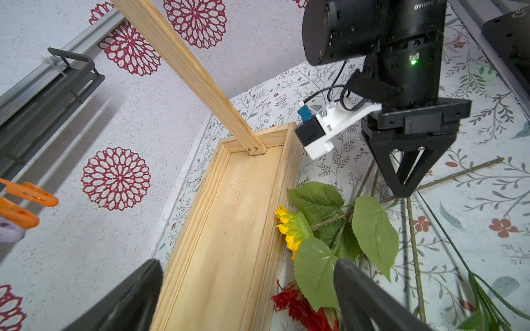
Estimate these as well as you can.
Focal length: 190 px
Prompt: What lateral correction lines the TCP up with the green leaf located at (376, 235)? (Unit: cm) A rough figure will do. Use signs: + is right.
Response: 13

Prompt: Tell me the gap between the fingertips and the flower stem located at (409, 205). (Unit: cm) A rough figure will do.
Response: 26

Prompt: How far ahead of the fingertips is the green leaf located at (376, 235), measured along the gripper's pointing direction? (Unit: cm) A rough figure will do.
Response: 8

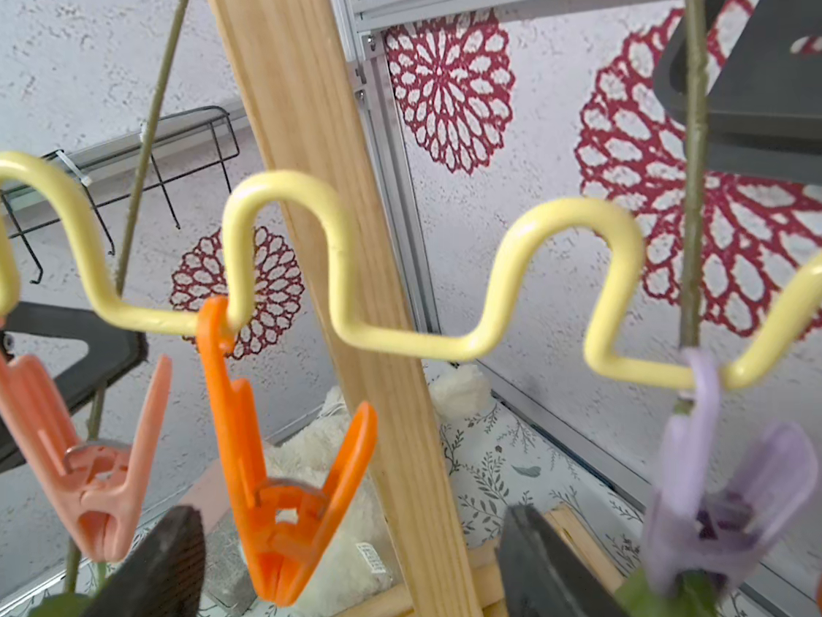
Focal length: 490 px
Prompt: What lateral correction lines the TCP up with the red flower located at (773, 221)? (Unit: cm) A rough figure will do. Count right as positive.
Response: 26

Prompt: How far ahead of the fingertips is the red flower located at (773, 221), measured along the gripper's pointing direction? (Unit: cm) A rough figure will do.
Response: 22

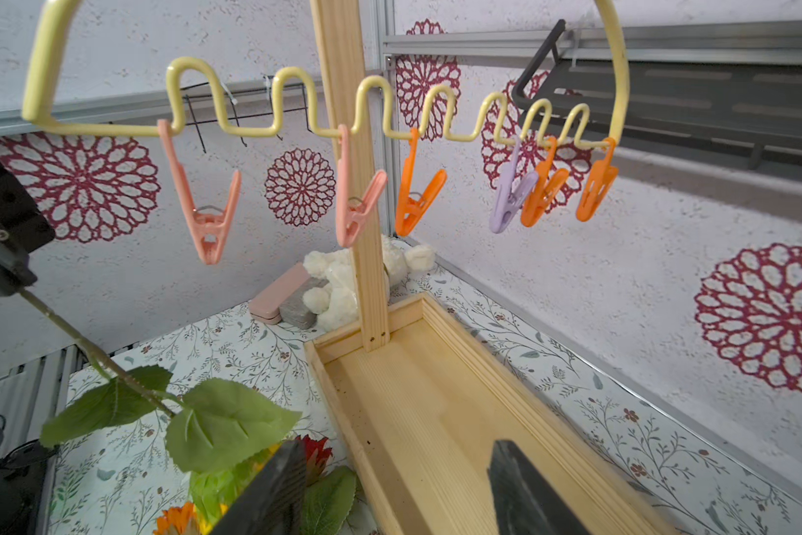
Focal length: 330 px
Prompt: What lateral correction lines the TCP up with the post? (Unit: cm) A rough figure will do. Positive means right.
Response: -6

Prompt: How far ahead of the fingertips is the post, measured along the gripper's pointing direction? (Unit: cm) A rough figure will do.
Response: 31

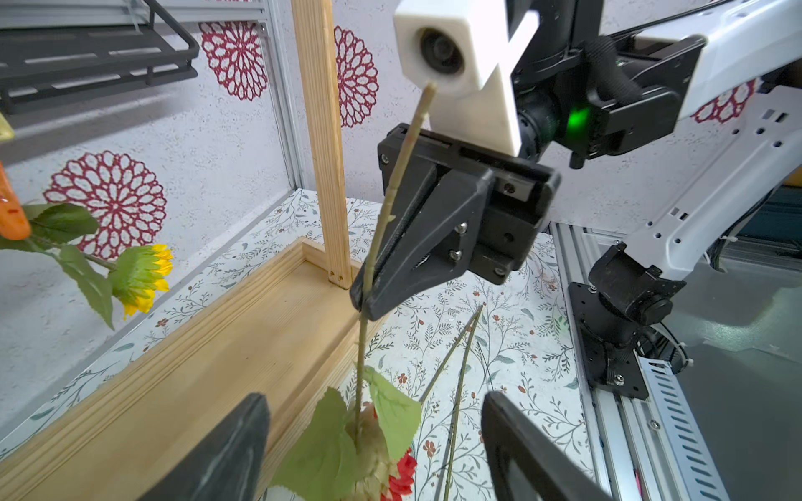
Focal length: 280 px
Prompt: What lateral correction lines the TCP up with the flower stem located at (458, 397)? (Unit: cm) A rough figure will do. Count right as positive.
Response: 10

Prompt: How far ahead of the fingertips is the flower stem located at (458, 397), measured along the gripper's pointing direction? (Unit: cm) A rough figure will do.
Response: 19

